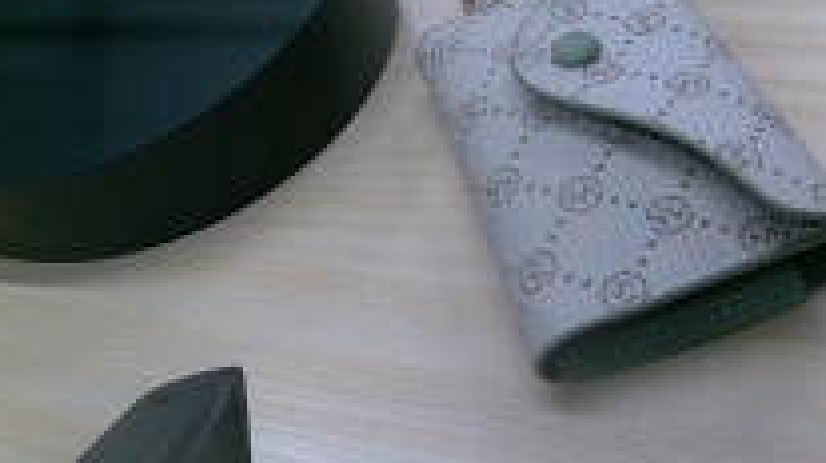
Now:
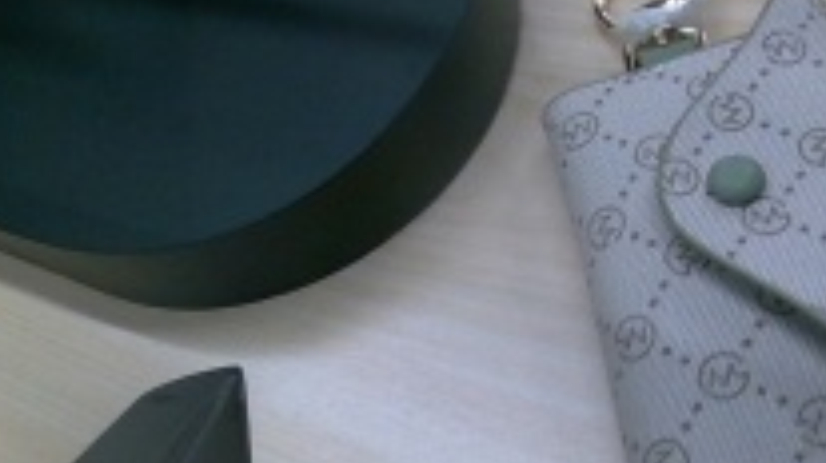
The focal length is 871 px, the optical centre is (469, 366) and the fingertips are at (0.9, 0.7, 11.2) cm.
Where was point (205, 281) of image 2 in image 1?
[110, 216]
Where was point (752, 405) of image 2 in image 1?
[607, 212]
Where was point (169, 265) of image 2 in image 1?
[73, 194]
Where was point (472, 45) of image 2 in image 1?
[351, 5]
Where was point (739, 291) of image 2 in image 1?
[588, 132]
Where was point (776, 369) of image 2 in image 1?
[625, 182]
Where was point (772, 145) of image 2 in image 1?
[603, 26]
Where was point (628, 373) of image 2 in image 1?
[499, 213]
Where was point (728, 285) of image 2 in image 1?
[578, 130]
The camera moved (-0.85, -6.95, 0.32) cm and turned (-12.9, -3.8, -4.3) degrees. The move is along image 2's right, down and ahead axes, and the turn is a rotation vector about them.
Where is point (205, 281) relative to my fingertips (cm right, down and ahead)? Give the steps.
Same point in image 1: (110, 216)
Lens distortion: small
Without the rotation = (110, 216) rotated by (12.9, 3.8, 4.3) degrees = (174, -17)
Shift in y = -17 - 281 = -298 px
Pixels from centre = -17 - 366 = -383 px
Depth = (focal length * move down - pixels from centre * move ahead) / shift = (871 * (-6.95) - (-383) * 0.32) / (-298) = (-6053.45 - (-122.56)) / (-298) = -5930.89 / (-298) = 19.9 cm
Right of the camera = (x - centre x) * depth / focal length = (205 - 469) * 19.9 / 871 = -6.0 cm
Down from the camera = (y - centre y) * depth / focal length = (281 - 366) * 19.9 / 871 = -1.9 cm
Offset = (right, down, depth) - fingertips = (-6.0, -1.9, 19.9) - (0.9, 0.7, 11.2) = (-6.9, -2.6, 8.7) cm
If I closed now, would that point be between the fingertips? no
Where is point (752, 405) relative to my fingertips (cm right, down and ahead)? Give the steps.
Same point in image 1: (607, 212)
Lens distortion: small
Without the rotation = (607, 212) rotated by (12.9, 3.8, 4.3) degrees = (699, 8)
Shift in y = 8 - 405 = -397 px
Pixels from centre = 8 - 366 = -358 px
Depth = (focal length * move down - pixels from centre * move ahead) / shift = (871 * (-6.95) - (-358) * 0.32) / (-397) = (-6053.45 - (-114.56)) / (-397) = -5938.89 / (-397) = 15.0 cm
Right of the camera = (x - centre x) * depth / focal length = (752 - 469) * 15.0 / 871 = 4.9 cm
Down from the camera = (y - centre y) * depth / focal length = (405 - 366) * 15.0 / 871 = 0.7 cm
Offset = (right, down, depth) - fingertips = (4.9, 0.7, 15.0) - (0.9, 0.7, 11.2) = (4.0, 0.0, 3.8) cm
If I closed now, would that point be between the fingertips? no
